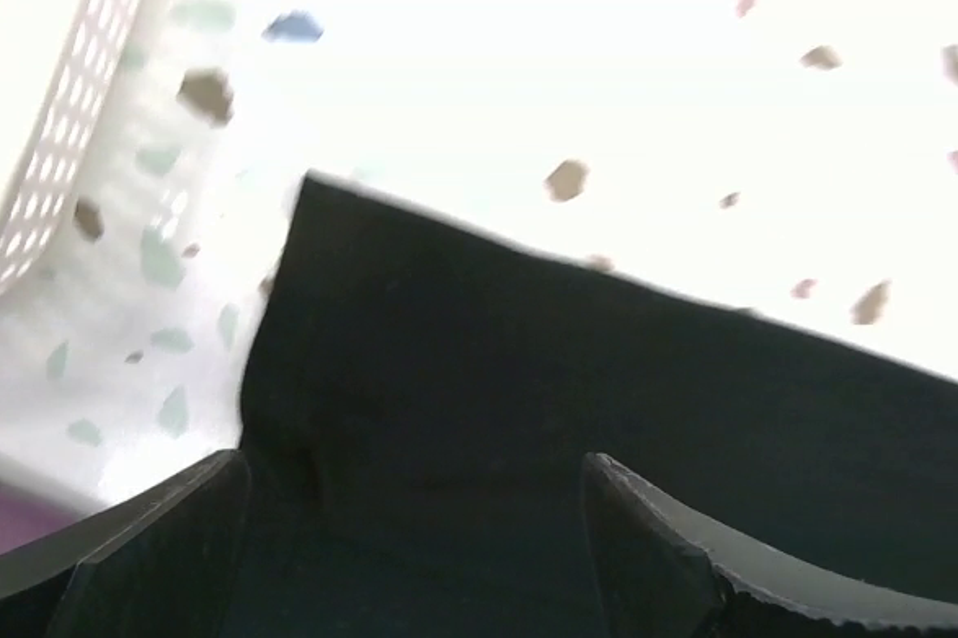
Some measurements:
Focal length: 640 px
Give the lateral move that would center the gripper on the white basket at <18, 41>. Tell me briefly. 8.1 cm left.
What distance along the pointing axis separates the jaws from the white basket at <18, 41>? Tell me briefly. I'd say 5.7 cm.
